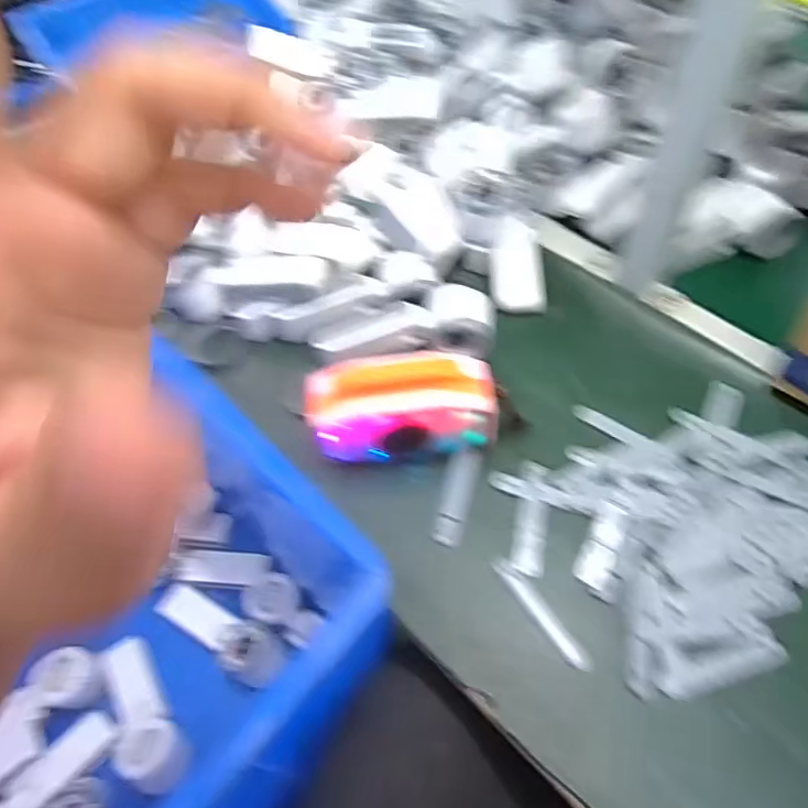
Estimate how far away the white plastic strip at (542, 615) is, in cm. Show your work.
Opposite edges: (500, 560), (586, 671)
Real size ~ 11.0 cm
Apparent size = sqrt((586 - 500)**2 + (671 - 560)**2) = 140 px
Focal length ~ 610 px
Distance from the camera = focal length * real size / apparent size = 610 * 11.0 / 140 = 47.9 cm
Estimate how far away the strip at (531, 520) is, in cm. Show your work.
Opposite edges: (536, 464), (525, 576)
Real size ~ 9.6 cm
Apparent size = sqrt((536 - 525)**2 + (576 - 464)**2) = 113 px
Distance from the camera = focal length * real size / apparent size = 610 * 9.6 / 113 = 51.8 cm
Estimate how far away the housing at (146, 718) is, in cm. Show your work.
Opposite edges: (105, 650), (165, 794)
Real size ~ 16.5 cm
Apparent size = sqrt((165 - 105)**2 + (794 - 650)**2) = 156 px
Distance from the camera = focal length * real size / apparent size = 610 * 16.5 / 156 = 64.5 cm
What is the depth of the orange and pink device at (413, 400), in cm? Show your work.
Opposite edges: (302, 417), (496, 394)
Real size ~ 16.8 cm
Apparent size = sqrt((496 - 302)**2 + (417 - 394)**2) = 195 px
Distance from the camera = focal length * real size / apparent size = 610 * 16.8 / 195 = 52.6 cm
